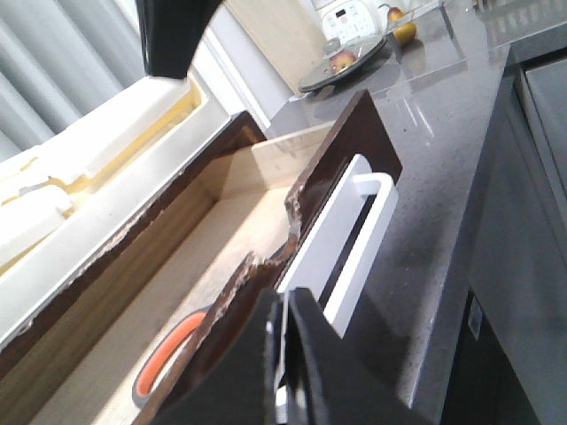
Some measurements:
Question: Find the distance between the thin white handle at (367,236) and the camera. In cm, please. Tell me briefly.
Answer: 24.3cm or so.

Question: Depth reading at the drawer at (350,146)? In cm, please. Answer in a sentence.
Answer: It's 31.1cm away.

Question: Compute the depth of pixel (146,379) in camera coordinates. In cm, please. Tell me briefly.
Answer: Around 28.3cm.

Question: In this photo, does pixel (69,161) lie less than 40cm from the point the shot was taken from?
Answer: Yes.

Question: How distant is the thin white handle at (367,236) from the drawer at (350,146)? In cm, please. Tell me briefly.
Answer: About 8.9cm, straight-line.

